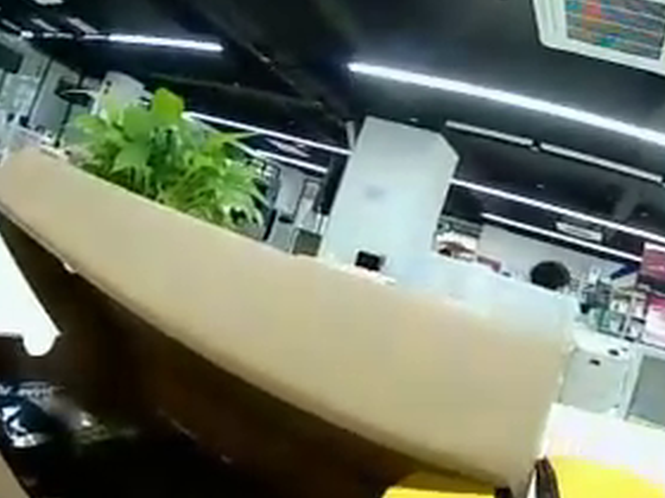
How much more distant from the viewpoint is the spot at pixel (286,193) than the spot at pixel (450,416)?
17.7 feet
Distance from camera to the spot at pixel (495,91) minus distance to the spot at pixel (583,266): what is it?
-2.2 feet
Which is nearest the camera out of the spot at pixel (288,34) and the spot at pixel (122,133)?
The spot at pixel (122,133)
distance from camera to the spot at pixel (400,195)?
17.3 feet
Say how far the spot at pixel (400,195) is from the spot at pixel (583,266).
6.7 feet
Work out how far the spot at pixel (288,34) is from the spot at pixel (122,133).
12.5 feet
